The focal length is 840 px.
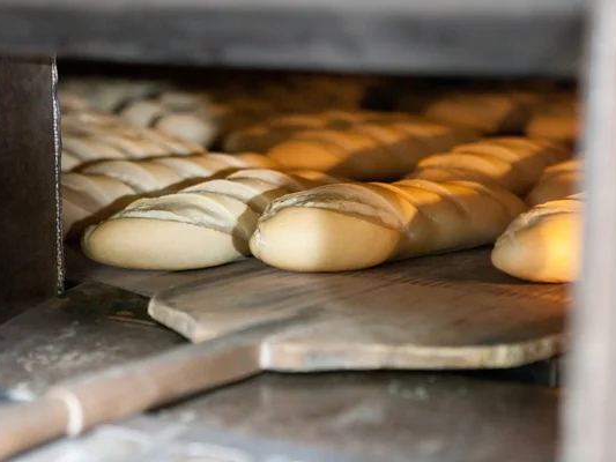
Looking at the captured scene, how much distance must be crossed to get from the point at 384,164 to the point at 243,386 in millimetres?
1691

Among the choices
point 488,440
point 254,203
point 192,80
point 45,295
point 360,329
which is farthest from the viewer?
point 192,80

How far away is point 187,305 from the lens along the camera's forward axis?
1534 mm

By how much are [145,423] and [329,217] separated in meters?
0.75

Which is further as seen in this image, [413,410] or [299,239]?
[299,239]

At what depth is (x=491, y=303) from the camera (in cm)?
156

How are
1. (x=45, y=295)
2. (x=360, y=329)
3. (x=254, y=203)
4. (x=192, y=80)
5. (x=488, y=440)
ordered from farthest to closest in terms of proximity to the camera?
(x=192, y=80) > (x=254, y=203) > (x=45, y=295) > (x=360, y=329) > (x=488, y=440)

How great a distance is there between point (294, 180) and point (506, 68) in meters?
1.52

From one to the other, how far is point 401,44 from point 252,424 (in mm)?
605

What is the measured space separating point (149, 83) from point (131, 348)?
117 inches

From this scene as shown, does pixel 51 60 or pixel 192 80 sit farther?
pixel 192 80

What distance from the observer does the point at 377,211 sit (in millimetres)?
1859

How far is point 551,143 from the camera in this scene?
3008 mm

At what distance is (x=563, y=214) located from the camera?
1760 millimetres

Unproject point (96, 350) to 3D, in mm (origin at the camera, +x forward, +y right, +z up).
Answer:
(1429, -359, -203)

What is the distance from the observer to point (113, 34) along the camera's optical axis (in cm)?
86

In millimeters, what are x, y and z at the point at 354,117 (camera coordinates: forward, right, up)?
(3394, 187, 461)

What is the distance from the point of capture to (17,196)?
5.08 feet

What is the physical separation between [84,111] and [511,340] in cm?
250

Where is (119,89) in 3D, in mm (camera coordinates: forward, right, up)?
(4128, -924, 695)

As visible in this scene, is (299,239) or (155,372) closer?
(155,372)

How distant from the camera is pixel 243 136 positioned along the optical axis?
3.19 metres

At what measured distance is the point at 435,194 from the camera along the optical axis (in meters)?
2.08
